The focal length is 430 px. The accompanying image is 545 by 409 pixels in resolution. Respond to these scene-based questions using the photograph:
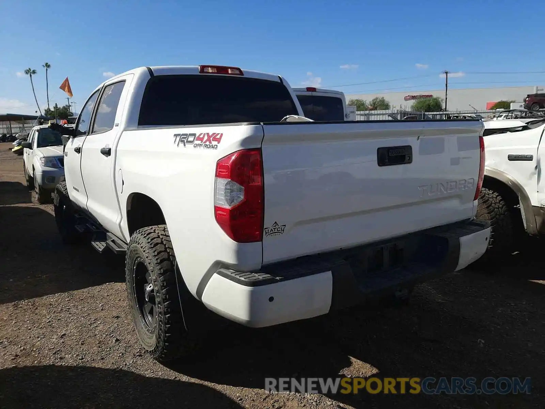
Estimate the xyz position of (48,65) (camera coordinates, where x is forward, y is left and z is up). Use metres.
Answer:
(79.62, 41.34, 25.52)

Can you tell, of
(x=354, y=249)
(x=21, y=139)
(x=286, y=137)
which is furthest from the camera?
(x=21, y=139)

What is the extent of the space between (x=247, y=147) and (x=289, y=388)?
1639mm

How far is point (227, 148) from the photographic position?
2152mm

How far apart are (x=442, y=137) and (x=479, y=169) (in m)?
0.52

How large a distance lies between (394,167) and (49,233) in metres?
6.08

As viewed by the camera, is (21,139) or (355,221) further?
(21,139)

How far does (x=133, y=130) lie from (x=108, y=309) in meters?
1.72

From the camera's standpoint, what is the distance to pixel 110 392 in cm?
275

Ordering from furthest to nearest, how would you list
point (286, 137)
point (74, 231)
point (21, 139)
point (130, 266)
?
point (21, 139)
point (74, 231)
point (130, 266)
point (286, 137)

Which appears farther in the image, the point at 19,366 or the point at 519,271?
the point at 519,271

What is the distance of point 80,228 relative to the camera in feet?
15.9

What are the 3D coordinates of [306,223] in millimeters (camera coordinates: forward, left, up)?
(2342, -184, -102)

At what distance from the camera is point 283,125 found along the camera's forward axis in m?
2.19

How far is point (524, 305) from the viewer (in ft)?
13.1

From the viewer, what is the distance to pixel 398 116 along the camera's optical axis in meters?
18.2

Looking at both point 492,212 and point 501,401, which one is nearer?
point 501,401

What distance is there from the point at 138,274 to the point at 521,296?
11.8 ft

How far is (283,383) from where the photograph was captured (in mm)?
2848

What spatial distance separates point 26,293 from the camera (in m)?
4.40

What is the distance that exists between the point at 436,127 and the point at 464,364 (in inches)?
65.6

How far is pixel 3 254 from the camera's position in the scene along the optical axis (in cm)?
582

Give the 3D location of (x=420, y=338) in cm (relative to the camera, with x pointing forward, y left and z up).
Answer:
(341, -117, -106)
